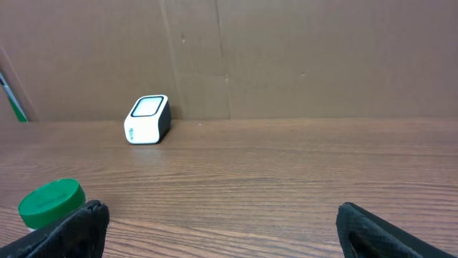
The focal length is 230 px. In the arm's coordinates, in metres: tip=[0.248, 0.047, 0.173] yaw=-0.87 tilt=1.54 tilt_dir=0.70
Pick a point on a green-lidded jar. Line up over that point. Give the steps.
Green-lidded jar: at (59, 197)
Where the gripper would land: below the image
Offset right in the image ~ -0.220 m
Offset up in the image ~ 0.147 m
Image right, in the arm's axes = (cos(yaw), sin(yaw)) = (cos(-0.87), sin(-0.87)) = (0.645, -0.764)
Image up, in the arm's axes = (-sin(yaw), cos(yaw)) = (0.764, 0.645)
Move = offset right * image right + offset up * image up = -0.220 * (0.645, -0.764) + 0.147 * (0.764, 0.645) = (-0.030, 0.263) m
Target = tip + move = (0.248, 0.047) + (-0.030, 0.263) = (0.218, 0.310) m
Length of the move = sqrt((-0.030)**2 + 0.263**2) = 0.265 m
Lined up already (within 0.02 m)? 0.265 >= 0.02, so no
